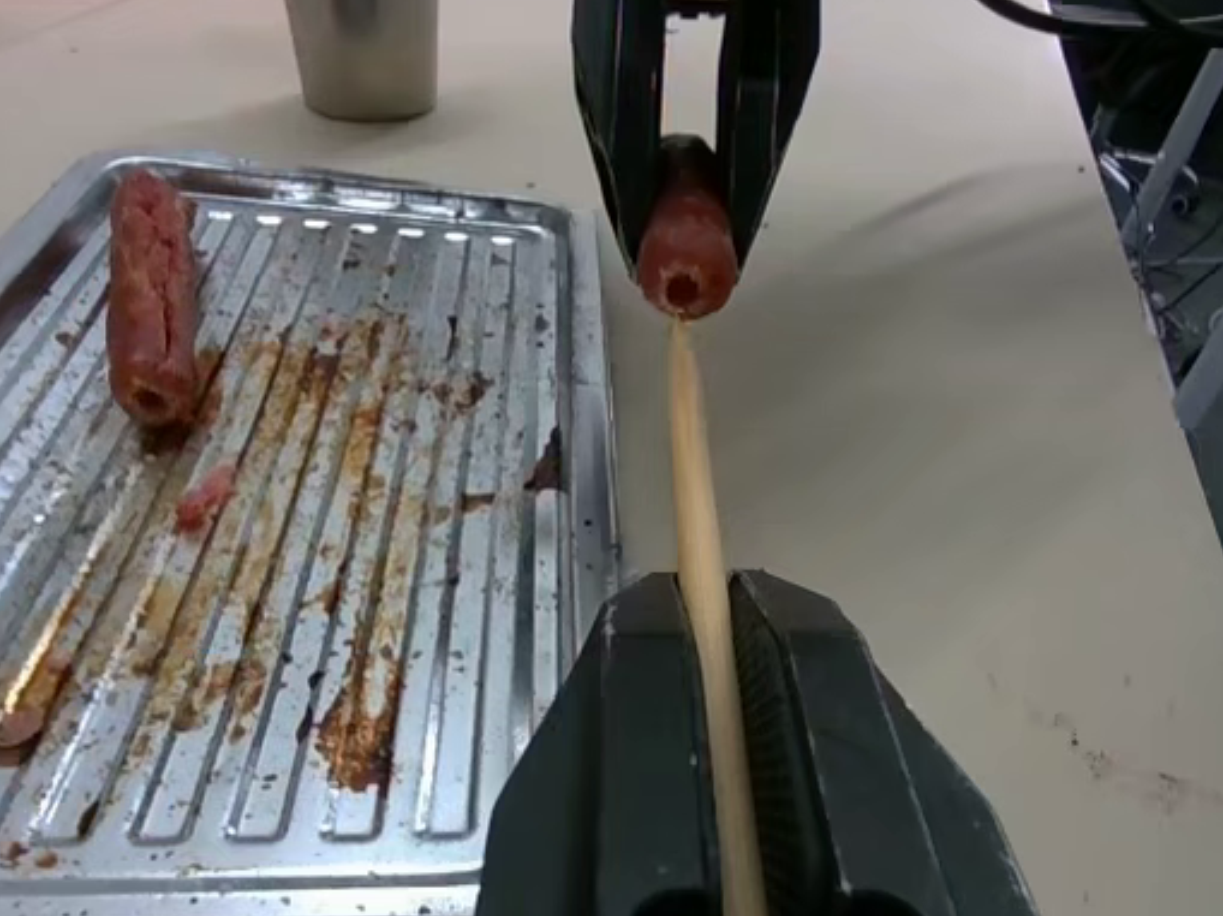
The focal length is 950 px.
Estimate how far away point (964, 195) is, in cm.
33.6
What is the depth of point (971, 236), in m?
0.31
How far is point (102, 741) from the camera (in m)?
0.14
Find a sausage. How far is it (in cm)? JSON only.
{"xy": [150, 325], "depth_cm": 20.0}
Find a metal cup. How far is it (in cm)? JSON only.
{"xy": [364, 20], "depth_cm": 32.7}
